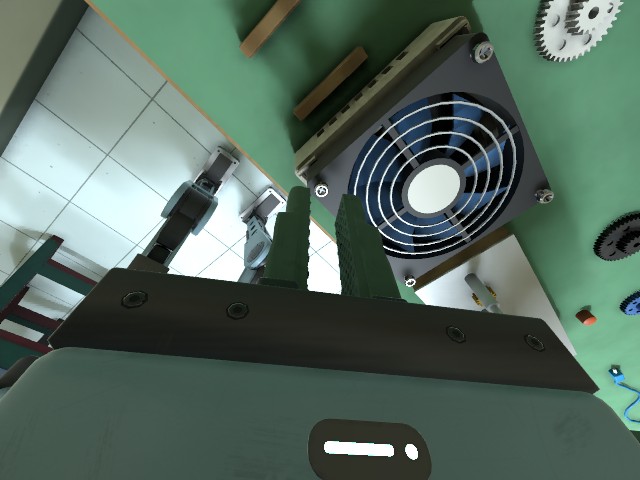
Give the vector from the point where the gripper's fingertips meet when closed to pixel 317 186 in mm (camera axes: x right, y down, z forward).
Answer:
(-3, -14, 14)

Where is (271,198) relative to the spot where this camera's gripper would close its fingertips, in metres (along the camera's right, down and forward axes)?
(-0.192, -0.144, 0.928)

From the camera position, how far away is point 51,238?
112.1 cm

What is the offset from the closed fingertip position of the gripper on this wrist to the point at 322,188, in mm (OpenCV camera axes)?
(0, -13, 17)

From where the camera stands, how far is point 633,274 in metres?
0.33

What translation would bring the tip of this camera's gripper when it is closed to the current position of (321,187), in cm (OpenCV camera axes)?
(-0.1, -1.3, 1.5)

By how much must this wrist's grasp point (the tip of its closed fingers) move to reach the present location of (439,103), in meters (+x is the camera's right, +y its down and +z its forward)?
(0.064, -0.057, 0.000)

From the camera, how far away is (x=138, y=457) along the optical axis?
3.7 centimetres

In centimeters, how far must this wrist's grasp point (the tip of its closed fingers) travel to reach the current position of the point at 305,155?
5.9

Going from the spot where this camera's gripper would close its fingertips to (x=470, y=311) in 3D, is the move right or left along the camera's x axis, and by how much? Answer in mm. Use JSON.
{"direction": "right", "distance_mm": 38}

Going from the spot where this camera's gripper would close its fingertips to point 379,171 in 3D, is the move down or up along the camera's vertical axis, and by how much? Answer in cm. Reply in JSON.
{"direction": "up", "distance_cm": 2.6}

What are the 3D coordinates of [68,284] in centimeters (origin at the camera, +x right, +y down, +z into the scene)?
(-98.6, 17.5, 107.9)

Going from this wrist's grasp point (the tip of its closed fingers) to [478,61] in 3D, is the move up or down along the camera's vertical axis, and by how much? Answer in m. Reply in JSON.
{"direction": "up", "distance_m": 0.069}

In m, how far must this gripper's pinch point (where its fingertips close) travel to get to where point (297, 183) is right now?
0.10

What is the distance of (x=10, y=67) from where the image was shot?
2.302ft

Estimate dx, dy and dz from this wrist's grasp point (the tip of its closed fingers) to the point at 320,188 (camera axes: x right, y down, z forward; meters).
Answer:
(-0.001, -0.013, 0.016)

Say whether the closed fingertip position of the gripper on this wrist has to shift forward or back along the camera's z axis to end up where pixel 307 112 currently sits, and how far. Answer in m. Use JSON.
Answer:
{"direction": "forward", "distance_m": 0.045}
